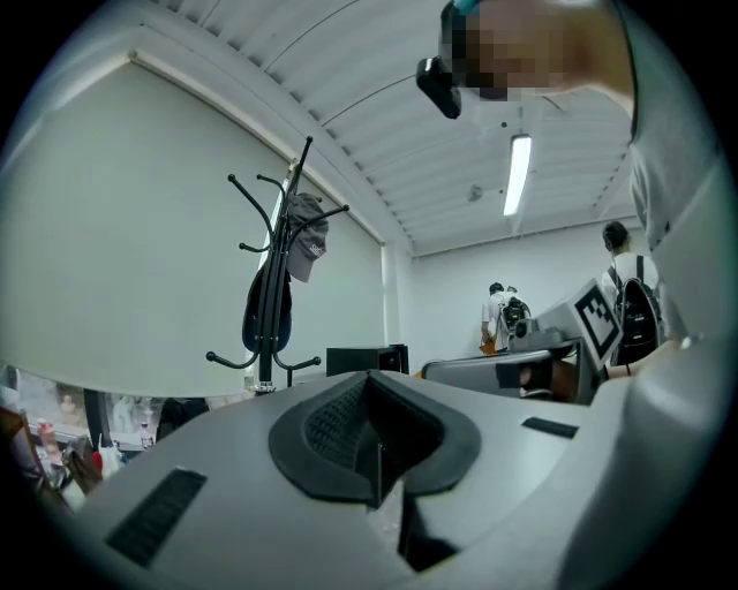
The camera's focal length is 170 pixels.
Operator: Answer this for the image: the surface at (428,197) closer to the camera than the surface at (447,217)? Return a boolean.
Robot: true
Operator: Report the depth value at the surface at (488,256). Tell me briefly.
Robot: From the lens, the surface at (488,256) is about 2.71 meters away.
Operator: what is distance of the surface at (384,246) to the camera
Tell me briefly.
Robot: From the lens, the surface at (384,246) is about 2.79 meters away.
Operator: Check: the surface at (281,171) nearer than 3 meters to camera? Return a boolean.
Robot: true
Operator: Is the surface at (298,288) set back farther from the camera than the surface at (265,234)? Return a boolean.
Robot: true
